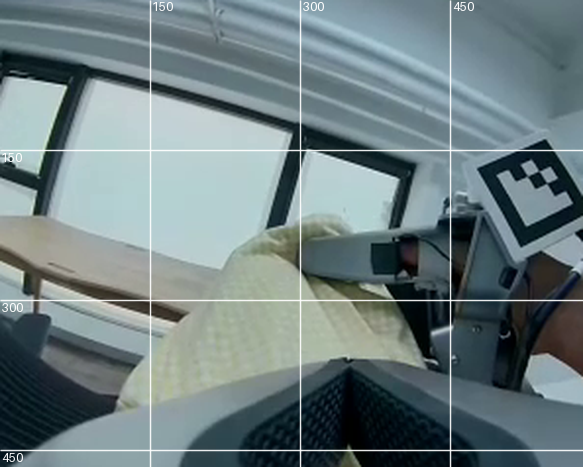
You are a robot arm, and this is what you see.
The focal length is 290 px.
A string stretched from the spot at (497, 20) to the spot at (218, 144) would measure 261cm.
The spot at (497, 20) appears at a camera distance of 183cm.
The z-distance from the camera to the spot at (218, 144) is 215cm.
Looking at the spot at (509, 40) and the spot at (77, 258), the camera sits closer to the spot at (77, 258).
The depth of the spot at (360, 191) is 227cm.
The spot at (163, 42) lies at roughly 173cm from the camera.
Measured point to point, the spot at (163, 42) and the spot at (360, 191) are 178cm apart.
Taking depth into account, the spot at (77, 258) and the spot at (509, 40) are 341cm apart.
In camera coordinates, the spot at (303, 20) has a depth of 125cm.
